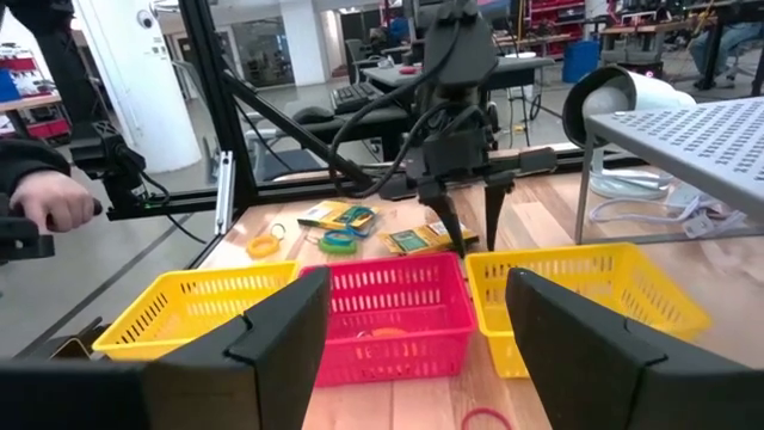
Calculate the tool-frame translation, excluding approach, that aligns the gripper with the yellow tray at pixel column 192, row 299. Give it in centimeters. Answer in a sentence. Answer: The sideways and vertical offset from the gripper's axis to the yellow tray at pixel column 192, row 299 is 21.3 cm left and 17.2 cm down.
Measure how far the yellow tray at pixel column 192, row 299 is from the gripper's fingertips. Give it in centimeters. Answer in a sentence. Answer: The yellow tray at pixel column 192, row 299 sits 37.7 cm from the gripper's fingertips.
